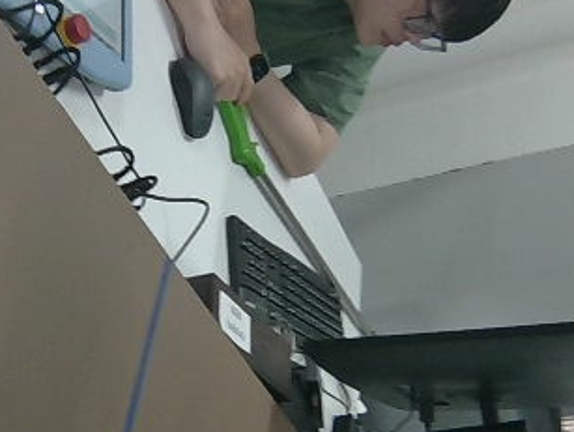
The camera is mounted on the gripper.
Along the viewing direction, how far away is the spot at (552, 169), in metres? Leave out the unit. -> 2.355
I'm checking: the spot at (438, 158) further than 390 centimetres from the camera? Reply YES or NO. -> NO
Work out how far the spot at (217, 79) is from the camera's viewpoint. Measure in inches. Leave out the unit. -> 41.9
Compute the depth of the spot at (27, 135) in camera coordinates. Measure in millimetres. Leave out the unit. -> 603
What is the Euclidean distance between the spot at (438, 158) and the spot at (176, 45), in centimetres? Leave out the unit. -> 156.8
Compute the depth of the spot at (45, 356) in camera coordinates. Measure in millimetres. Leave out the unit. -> 559
